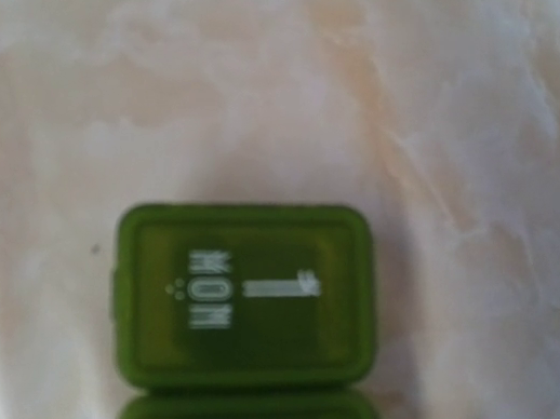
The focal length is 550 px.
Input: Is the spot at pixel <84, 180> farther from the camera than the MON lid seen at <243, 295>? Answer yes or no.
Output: Yes.
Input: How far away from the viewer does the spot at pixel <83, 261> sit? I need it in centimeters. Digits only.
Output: 10.3
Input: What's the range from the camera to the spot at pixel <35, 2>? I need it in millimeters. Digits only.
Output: 110
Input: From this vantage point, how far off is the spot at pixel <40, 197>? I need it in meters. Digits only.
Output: 0.104
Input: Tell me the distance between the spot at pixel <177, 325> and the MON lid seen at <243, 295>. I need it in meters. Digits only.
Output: 0.011
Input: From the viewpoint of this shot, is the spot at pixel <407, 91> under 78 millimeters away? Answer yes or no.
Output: No.
